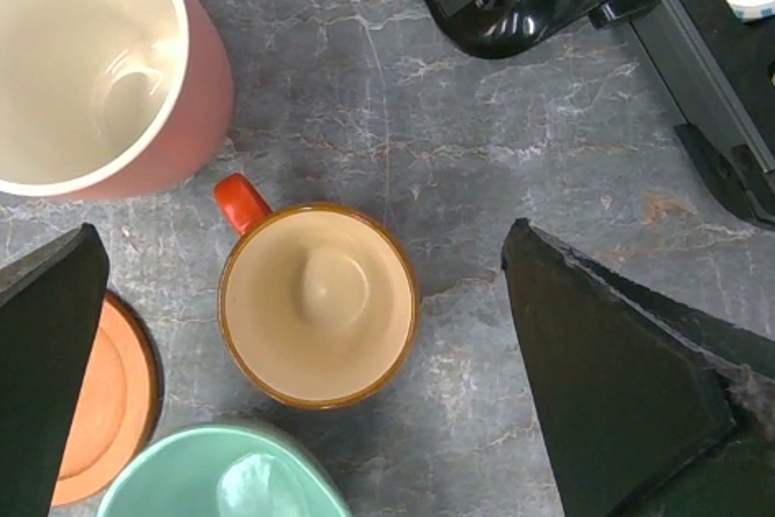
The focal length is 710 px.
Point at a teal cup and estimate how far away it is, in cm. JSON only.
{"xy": [224, 493], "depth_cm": 27.5}
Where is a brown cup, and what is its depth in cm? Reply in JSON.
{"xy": [316, 295], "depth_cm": 27.7}
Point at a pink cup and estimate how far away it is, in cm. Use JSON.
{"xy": [69, 69], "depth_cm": 27.0}
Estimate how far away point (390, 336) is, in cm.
22.9
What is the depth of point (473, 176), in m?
0.279
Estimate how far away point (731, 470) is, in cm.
7.0
